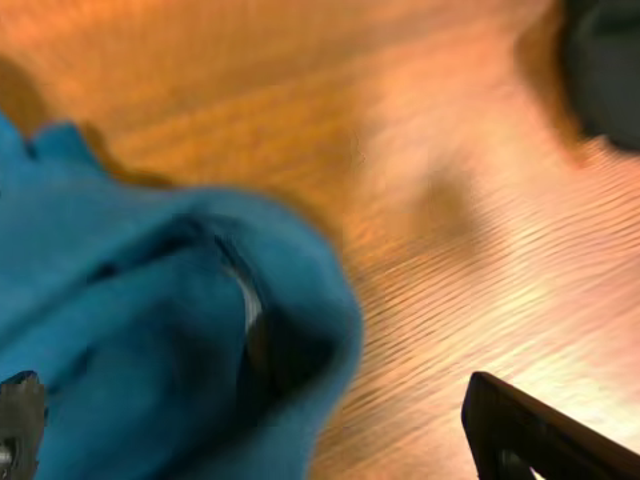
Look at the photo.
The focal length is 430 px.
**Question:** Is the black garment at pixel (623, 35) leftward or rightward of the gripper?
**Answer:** The black garment at pixel (623, 35)? right.

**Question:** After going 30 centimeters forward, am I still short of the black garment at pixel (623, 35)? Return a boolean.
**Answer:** False

